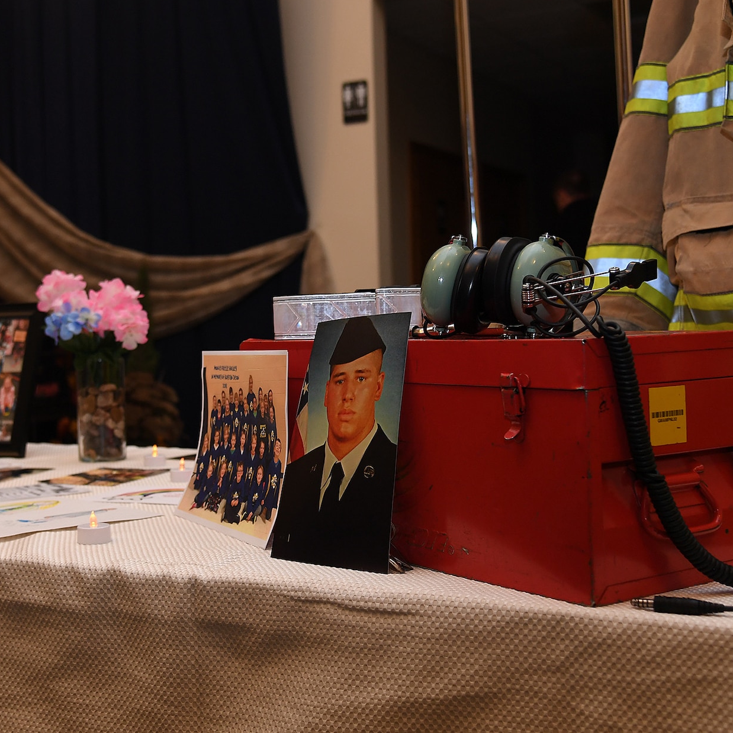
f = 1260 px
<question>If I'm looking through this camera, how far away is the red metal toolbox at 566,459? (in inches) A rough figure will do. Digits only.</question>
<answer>47</answer>
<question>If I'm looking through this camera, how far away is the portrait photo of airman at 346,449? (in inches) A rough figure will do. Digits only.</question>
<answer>54</answer>
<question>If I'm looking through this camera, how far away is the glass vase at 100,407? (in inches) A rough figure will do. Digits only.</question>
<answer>81</answer>
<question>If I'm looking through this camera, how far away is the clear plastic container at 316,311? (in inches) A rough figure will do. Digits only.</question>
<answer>61</answer>
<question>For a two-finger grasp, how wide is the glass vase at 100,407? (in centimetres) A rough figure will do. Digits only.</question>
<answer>7</answer>
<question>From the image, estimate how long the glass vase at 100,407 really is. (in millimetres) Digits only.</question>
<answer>171</answer>
